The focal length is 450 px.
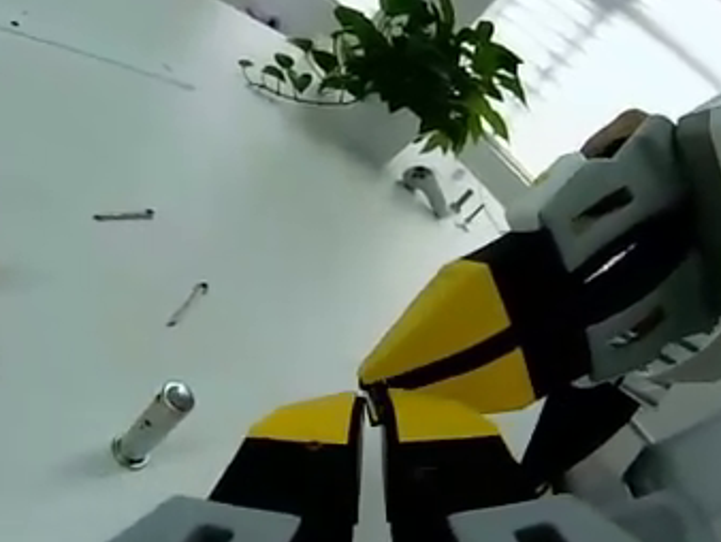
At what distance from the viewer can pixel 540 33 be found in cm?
219.1

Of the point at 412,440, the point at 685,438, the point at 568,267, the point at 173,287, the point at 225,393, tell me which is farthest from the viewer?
the point at 685,438

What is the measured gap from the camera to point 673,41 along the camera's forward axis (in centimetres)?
181.6

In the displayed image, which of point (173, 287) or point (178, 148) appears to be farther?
point (178, 148)

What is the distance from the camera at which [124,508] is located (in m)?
0.159

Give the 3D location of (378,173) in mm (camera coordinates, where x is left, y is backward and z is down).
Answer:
(-35, -841, -184)

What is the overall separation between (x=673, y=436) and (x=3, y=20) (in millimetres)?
2019

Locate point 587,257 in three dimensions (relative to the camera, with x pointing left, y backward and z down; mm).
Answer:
(-70, -127, -2)

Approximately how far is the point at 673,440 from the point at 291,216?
5.328ft

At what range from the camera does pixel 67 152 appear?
27.3cm

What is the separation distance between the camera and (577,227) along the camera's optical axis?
127 millimetres

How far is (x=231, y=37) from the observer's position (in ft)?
2.685

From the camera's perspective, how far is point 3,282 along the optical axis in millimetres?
179

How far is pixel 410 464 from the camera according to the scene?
0.261 feet

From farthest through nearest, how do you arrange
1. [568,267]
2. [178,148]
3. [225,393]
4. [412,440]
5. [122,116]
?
[178,148] → [122,116] → [225,393] → [568,267] → [412,440]

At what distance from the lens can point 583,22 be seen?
81.12 inches

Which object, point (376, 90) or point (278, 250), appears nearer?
point (278, 250)

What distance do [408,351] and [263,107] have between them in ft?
1.997

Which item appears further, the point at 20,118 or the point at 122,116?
the point at 122,116

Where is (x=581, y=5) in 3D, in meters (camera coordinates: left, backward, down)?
(-1.303, -2.054, -1.493)

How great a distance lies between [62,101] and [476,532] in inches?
15.84

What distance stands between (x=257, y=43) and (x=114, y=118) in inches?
28.23

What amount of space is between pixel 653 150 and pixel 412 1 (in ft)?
2.490
